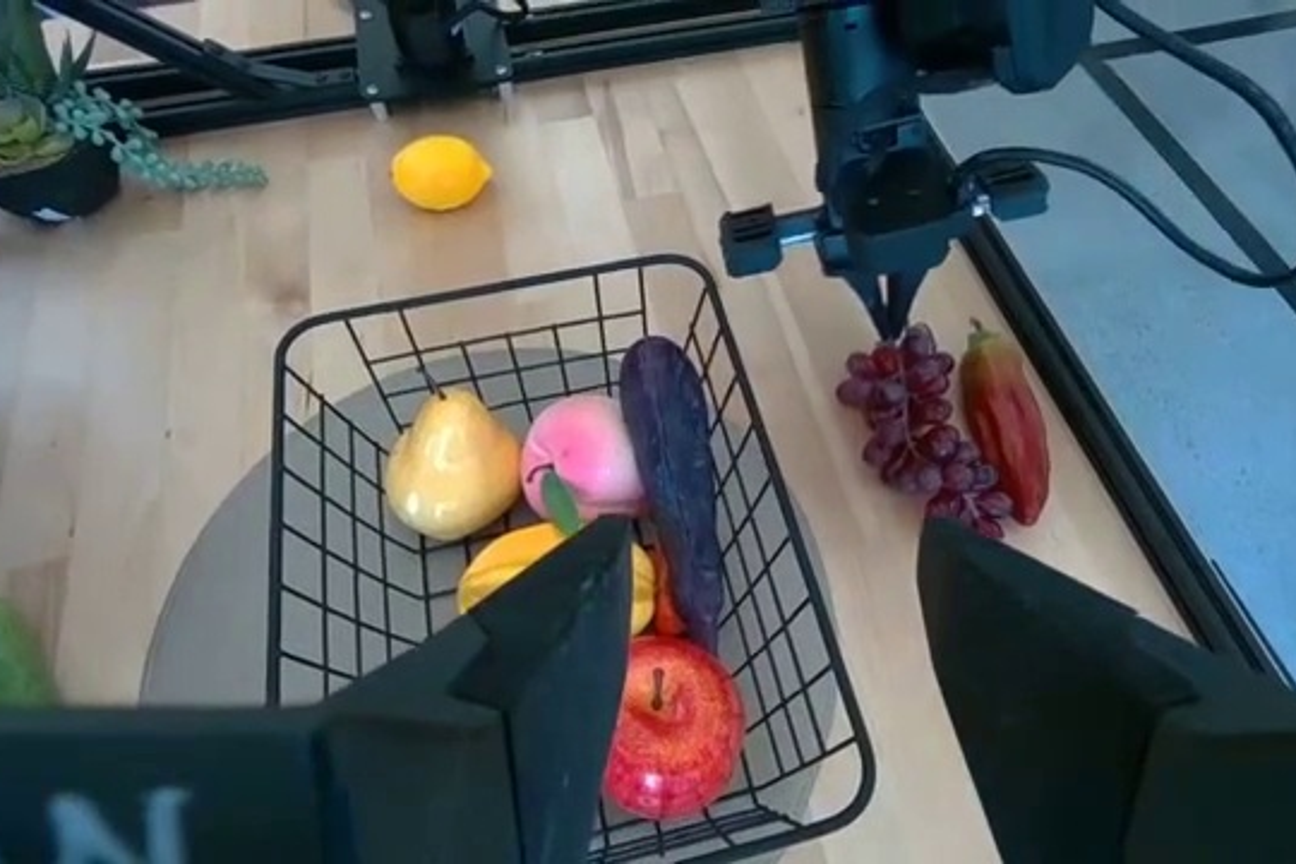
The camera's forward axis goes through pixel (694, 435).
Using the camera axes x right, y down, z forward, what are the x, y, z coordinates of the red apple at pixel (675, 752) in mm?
[-5, 138, 335]
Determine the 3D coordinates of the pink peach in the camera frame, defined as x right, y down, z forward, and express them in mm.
[-58, 4, 419]
